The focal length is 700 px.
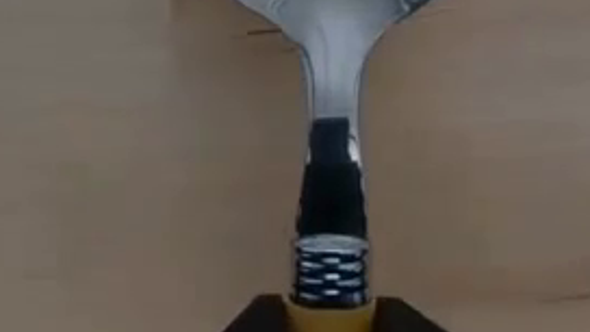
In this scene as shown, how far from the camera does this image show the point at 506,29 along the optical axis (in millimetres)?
124

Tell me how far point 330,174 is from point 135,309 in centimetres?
5.7

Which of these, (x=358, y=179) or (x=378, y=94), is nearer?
(x=358, y=179)

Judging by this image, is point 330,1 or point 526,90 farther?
point 526,90

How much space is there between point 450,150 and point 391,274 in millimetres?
26

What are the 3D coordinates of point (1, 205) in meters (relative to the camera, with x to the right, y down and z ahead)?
(-0.055, 0.007, 0.129)

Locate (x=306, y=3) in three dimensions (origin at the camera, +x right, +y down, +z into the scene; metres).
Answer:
(0.002, -0.022, 0.098)

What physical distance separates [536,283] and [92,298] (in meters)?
0.085

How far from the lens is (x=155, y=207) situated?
0.424 ft

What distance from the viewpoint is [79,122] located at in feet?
0.413

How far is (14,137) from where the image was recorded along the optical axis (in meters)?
0.126

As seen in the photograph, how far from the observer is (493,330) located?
5.32 inches

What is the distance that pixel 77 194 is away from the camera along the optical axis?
0.421 ft

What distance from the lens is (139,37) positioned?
123 millimetres

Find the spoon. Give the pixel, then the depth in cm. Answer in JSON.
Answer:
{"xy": [335, 77], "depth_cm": 9.8}

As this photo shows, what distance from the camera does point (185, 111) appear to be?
12.6 cm

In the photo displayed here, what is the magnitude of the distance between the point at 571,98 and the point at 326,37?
5.4cm
